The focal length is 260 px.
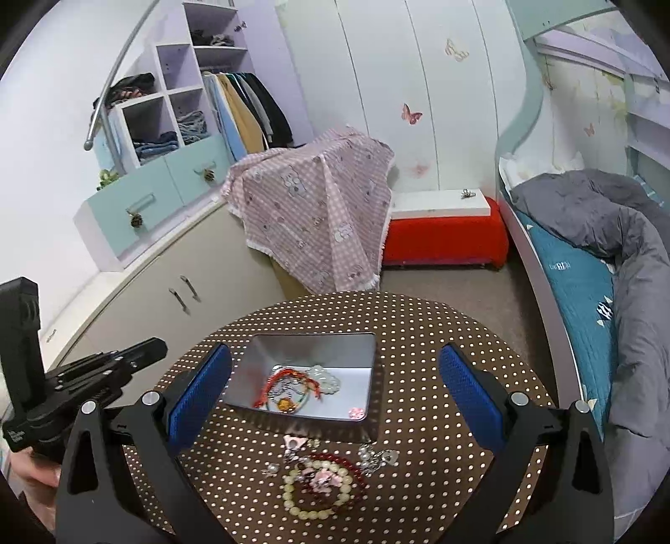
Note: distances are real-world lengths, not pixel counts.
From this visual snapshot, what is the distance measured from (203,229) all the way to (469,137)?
1448mm

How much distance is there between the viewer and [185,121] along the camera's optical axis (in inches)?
35.14

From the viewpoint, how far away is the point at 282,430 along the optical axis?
0.742ft

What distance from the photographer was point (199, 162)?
0.946 m

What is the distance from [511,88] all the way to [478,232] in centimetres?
89.5

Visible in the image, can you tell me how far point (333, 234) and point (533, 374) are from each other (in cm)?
80.5

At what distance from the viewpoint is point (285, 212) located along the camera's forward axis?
3.376 feet

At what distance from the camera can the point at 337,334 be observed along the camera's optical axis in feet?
0.830

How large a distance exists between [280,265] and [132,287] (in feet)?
2.277

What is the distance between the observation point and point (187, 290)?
0.833 meters

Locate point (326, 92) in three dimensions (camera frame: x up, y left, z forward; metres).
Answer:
(1.072, 0.038, 1.270)

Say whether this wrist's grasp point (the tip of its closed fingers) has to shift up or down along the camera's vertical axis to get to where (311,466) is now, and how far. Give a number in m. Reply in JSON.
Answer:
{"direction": "down", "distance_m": 0.146}

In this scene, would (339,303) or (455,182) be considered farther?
(455,182)

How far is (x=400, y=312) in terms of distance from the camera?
1.109 feet

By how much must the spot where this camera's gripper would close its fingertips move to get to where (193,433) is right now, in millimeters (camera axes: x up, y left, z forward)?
(-18, 49, -63)

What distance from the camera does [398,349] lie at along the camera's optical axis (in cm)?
29.3

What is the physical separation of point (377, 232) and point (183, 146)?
1007 millimetres

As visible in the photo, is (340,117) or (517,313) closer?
(517,313)

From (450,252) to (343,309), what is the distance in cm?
113.2

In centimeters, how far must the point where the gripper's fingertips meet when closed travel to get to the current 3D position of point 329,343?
14.0

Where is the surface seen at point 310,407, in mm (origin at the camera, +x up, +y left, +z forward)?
(-149, 25, 257)

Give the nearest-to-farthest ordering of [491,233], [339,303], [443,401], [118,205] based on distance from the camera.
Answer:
[443,401] < [339,303] < [118,205] < [491,233]

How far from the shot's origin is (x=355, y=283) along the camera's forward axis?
1005 mm

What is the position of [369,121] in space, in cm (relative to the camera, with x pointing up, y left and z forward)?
(89.0, -21.2, 132.8)

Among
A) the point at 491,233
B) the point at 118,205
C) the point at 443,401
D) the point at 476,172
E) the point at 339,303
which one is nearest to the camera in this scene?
the point at 443,401

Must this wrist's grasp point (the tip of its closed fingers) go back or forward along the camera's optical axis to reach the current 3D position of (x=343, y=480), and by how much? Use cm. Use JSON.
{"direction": "forward", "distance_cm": 4.9}

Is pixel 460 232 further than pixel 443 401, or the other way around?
pixel 460 232
